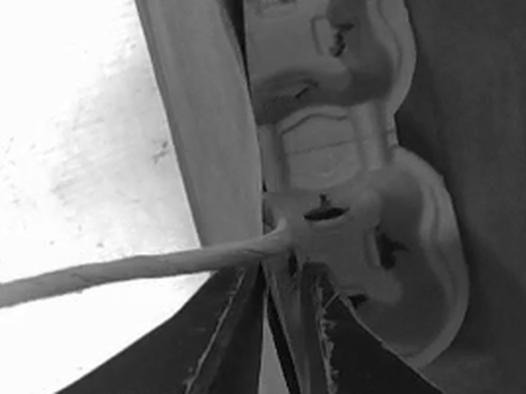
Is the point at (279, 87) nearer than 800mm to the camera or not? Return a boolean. True
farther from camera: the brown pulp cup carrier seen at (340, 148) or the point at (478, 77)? The brown pulp cup carrier seen at (340, 148).
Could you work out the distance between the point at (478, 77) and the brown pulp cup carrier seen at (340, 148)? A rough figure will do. 79mm.
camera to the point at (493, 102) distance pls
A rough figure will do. 279mm.
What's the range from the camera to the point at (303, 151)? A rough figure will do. 347mm.
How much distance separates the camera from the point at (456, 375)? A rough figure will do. 335mm.
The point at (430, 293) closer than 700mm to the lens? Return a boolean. True
